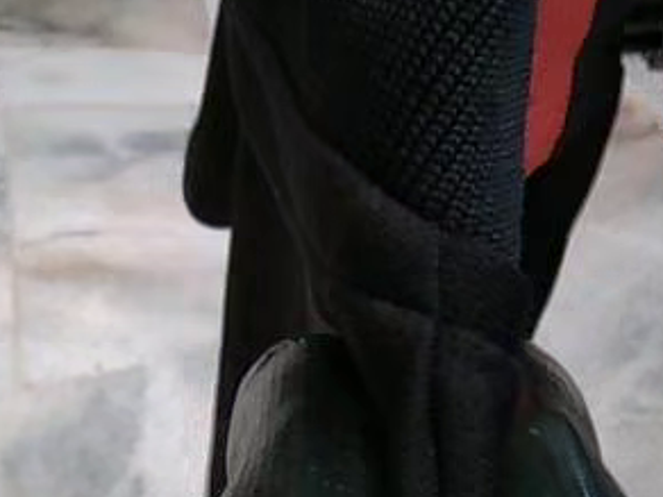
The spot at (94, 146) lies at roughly 1202 mm from the camera.
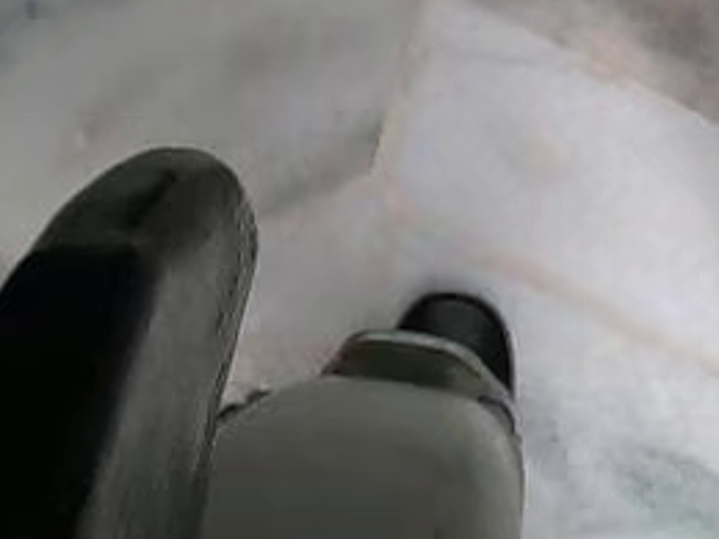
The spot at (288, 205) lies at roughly 617 mm from the camera.
